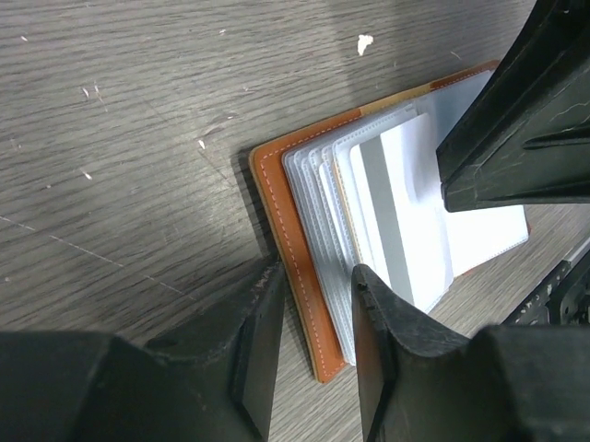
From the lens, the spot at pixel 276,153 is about 14 cm away.
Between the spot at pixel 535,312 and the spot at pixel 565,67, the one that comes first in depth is the spot at pixel 565,67.
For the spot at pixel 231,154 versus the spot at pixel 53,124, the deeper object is the spot at pixel 231,154.
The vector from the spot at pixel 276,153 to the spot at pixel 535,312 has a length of 26 cm.
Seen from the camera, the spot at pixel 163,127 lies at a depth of 12 cm.
